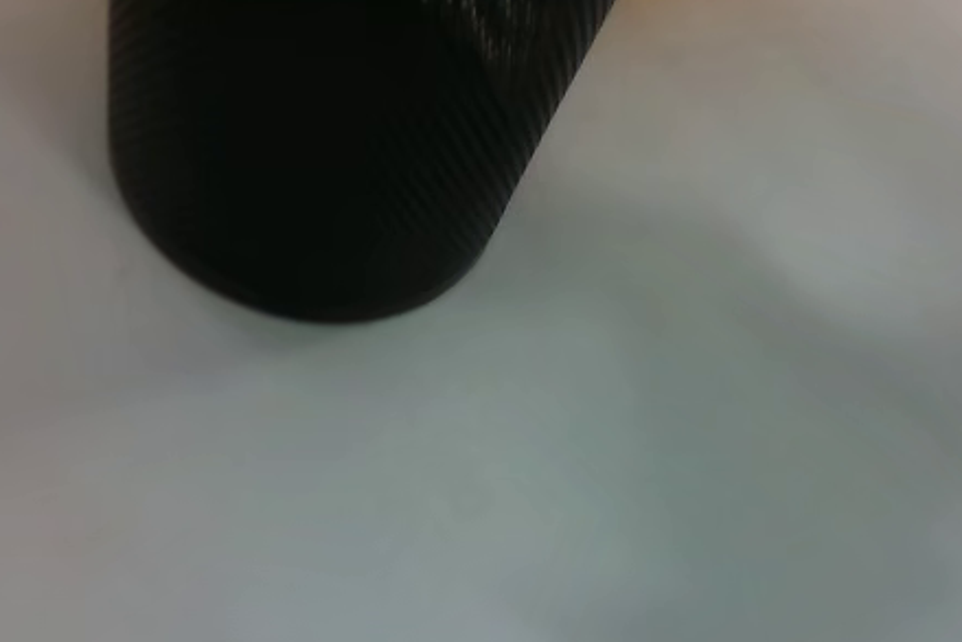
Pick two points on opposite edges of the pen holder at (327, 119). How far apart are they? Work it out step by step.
Physical size ≈ 7.7 cm
Edge pixels: (110, 138), (540, 138)
Apparent size = 540 - 110 = 430 px
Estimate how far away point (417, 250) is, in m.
0.240
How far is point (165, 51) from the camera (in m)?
0.206
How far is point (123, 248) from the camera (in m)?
0.250
